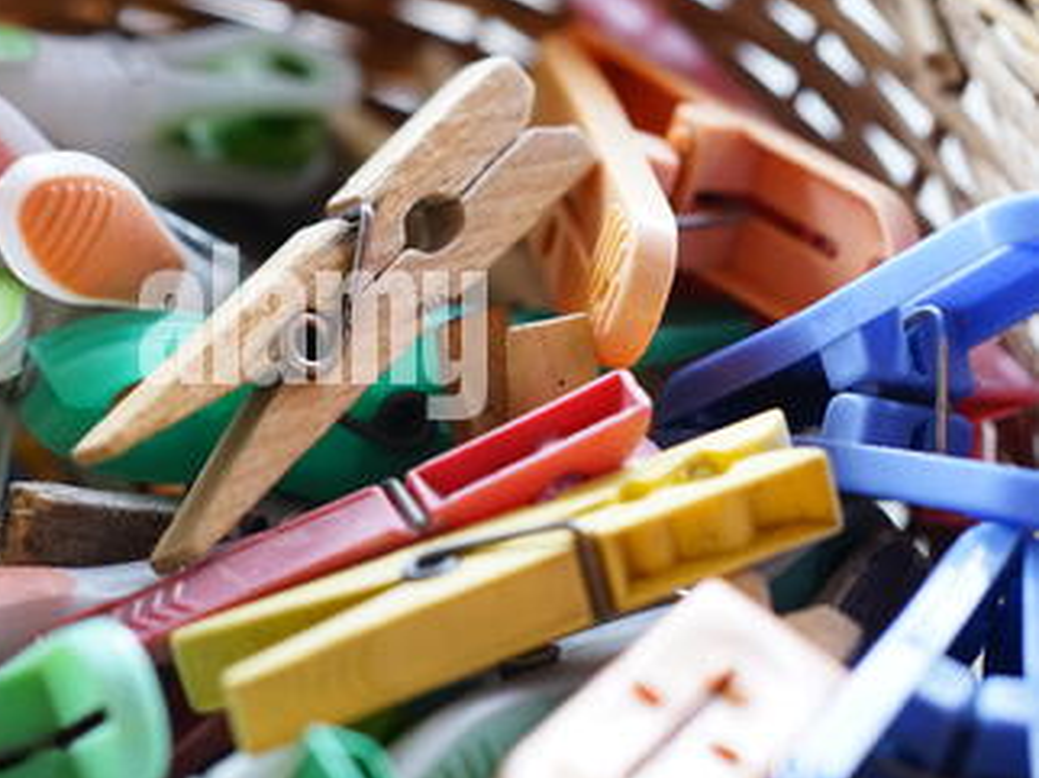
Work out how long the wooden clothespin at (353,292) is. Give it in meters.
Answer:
Approximately 0.07 m.
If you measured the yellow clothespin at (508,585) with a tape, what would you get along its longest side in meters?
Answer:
Approximately 0.07 m.
